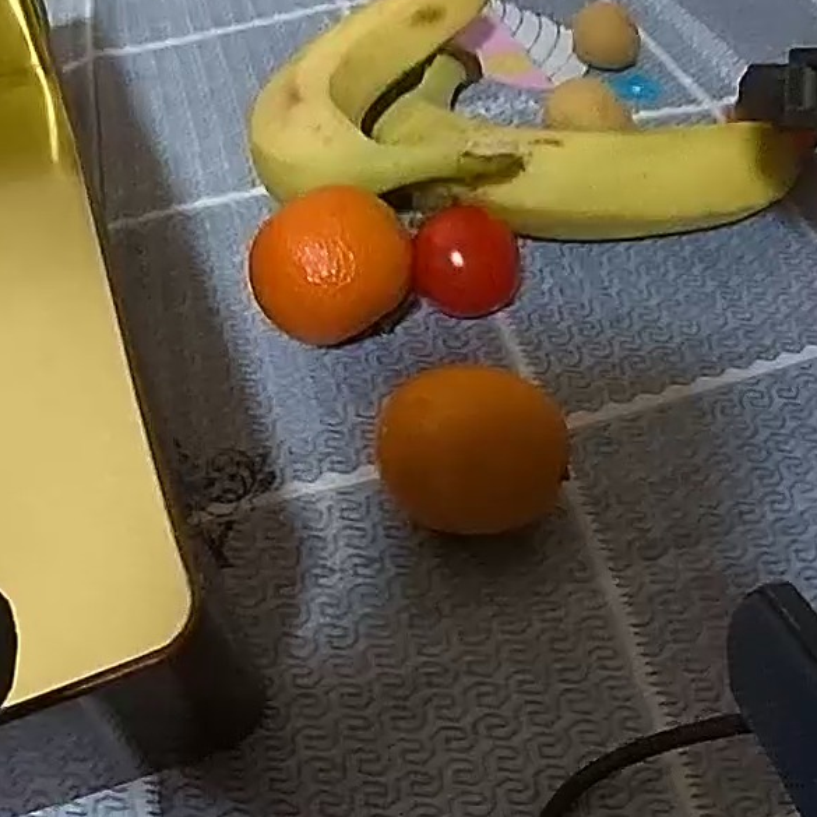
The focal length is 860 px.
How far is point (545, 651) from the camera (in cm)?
16.6
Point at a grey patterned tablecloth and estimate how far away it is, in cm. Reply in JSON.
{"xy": [657, 617], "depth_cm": 16.9}
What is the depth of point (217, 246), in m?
0.25
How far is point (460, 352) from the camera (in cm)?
21.8
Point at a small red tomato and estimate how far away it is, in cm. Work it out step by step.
Pixel: (464, 257)
Edge pixels: (465, 204), (465, 319)
Size in the image = 319 - 204 = 115 px
Actual size ~ 2.9 cm
Distance = focal length * actual size / size in the image = 860 * 2.9 / 115 = 21.7 cm
